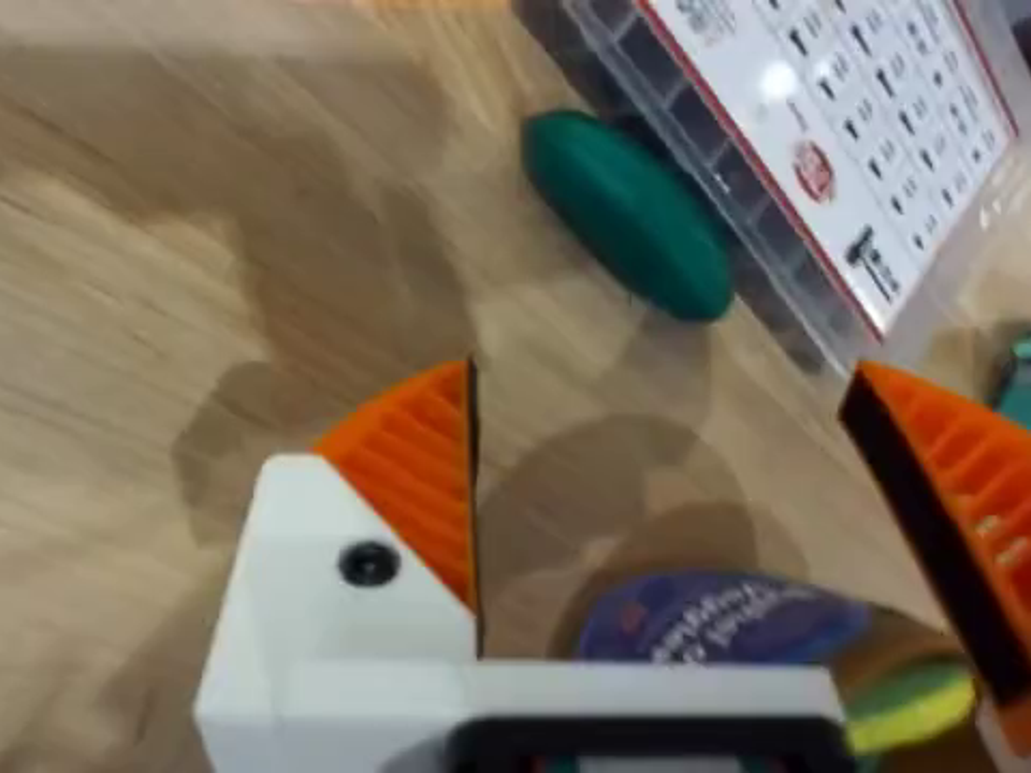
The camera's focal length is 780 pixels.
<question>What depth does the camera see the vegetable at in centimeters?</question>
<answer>24.0</answer>
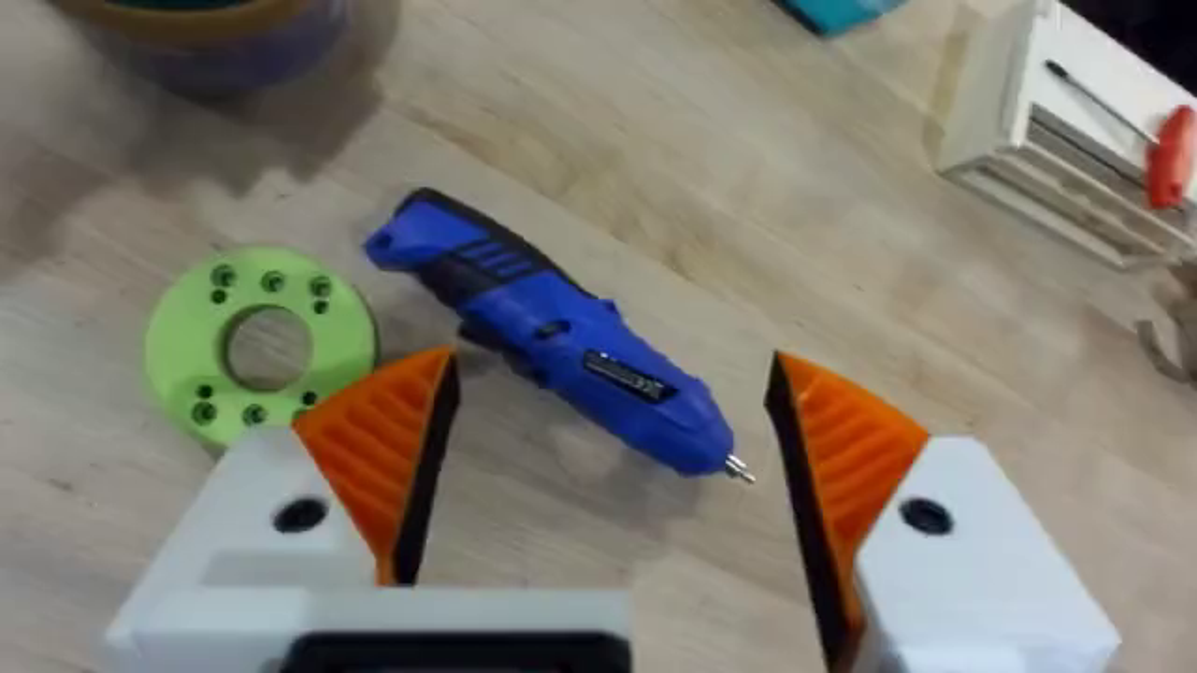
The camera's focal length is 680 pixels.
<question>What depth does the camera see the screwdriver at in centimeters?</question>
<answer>31.2</answer>
